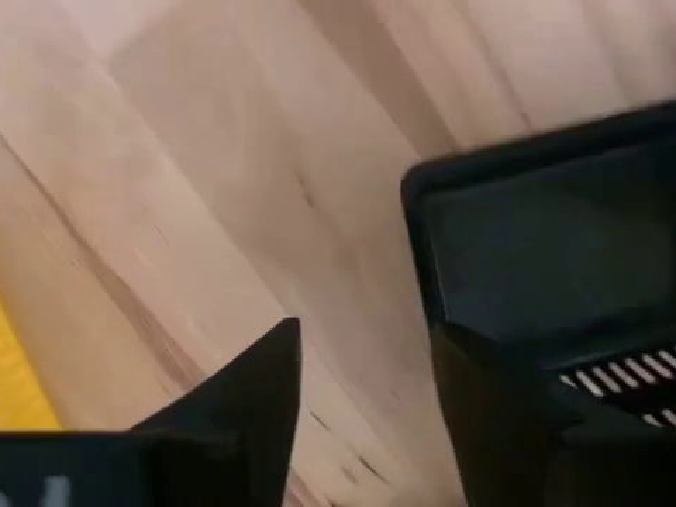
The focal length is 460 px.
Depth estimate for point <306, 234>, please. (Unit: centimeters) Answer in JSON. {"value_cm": 18.3}
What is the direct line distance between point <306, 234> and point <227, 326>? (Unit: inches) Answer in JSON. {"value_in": 2.0}
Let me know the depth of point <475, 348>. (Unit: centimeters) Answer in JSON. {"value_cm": 8.8}
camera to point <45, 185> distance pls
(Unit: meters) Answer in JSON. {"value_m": 0.175}
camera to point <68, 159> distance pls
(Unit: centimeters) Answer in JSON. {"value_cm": 17.4}
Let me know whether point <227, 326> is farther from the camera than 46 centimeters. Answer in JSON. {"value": false}
